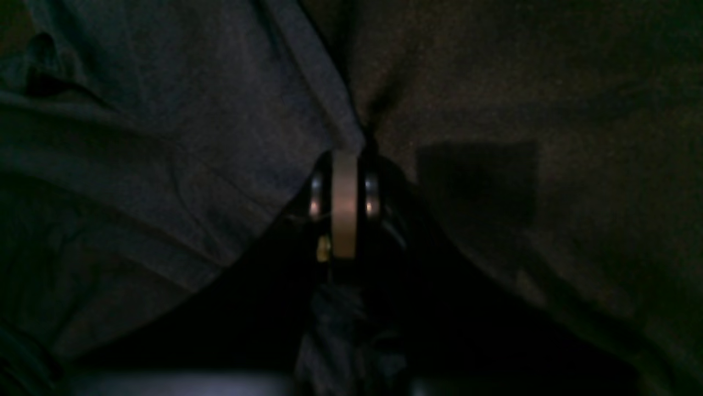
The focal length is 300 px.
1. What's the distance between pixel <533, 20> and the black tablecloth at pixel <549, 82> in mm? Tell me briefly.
Around 23 millimeters, point to point.
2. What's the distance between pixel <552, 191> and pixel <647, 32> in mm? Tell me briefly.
Around 59 millimeters, point to point.
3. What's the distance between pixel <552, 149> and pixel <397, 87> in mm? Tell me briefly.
Around 63 millimeters, point to point.
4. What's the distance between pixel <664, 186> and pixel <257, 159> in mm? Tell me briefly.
Around 158 millimeters, point to point.
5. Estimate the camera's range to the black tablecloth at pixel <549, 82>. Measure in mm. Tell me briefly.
Its depth is about 108 millimeters.
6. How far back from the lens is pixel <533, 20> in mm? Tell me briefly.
Approximately 106 millimeters.
